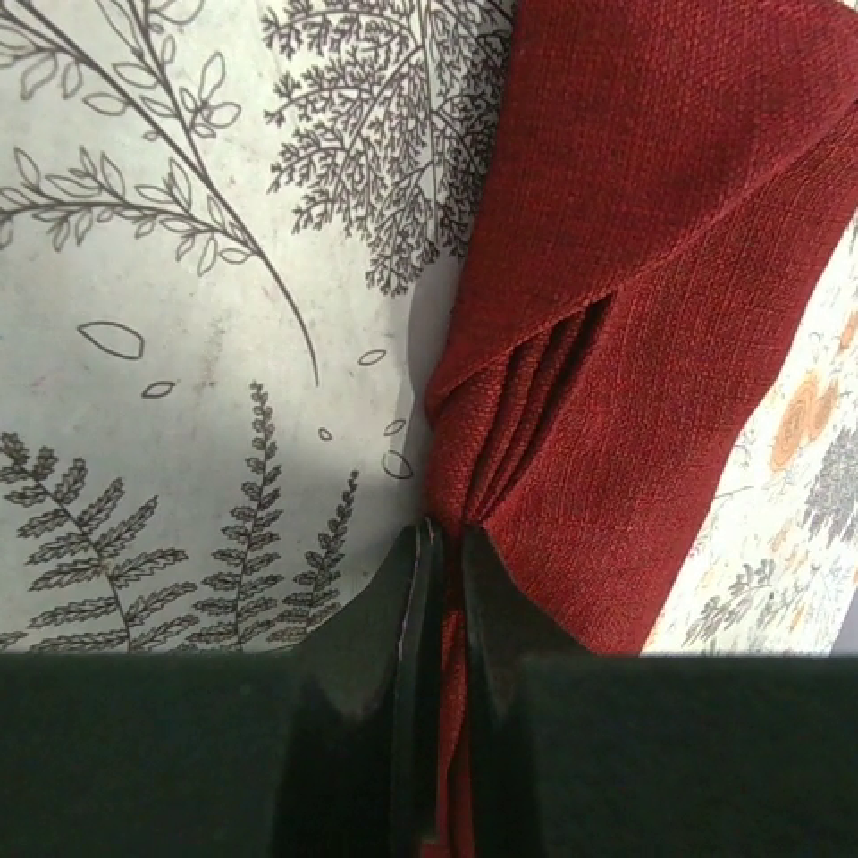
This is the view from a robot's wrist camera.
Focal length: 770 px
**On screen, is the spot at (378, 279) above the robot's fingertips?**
yes

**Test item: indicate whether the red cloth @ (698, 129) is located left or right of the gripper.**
right

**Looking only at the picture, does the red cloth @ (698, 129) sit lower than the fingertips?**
no

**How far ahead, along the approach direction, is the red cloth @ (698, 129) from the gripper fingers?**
approximately 1.5 inches

